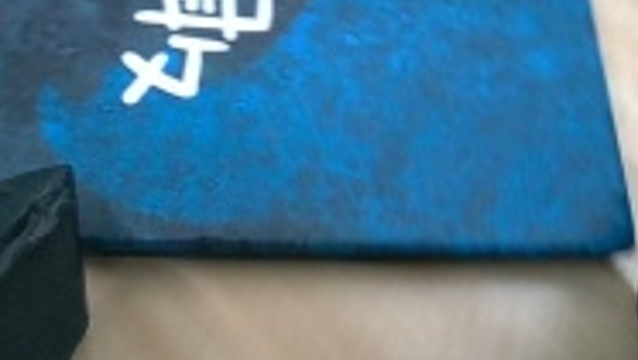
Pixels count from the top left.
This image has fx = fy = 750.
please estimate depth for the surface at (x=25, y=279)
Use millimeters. 72
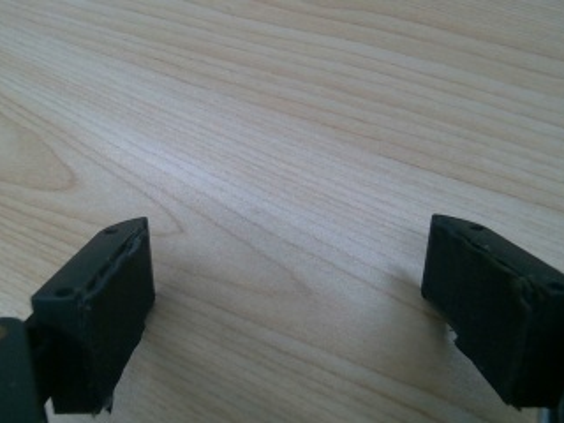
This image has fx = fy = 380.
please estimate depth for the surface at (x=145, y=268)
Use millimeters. 82
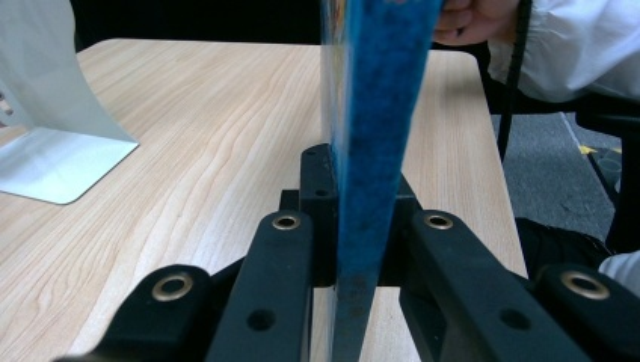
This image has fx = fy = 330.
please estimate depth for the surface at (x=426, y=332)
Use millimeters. 74
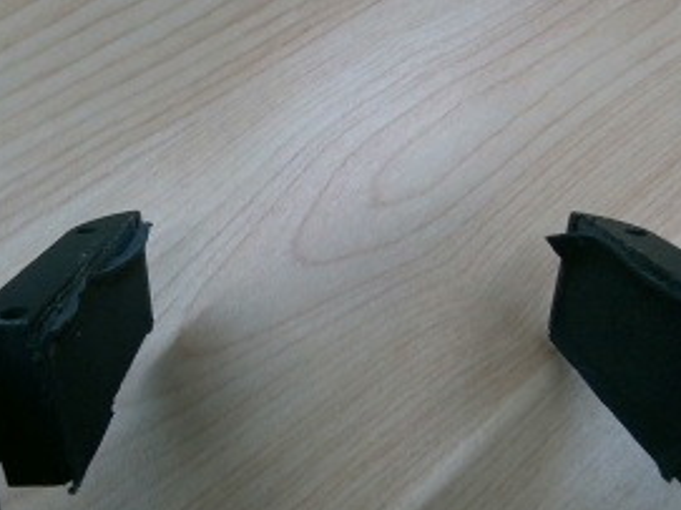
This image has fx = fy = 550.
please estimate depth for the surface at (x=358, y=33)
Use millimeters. 144
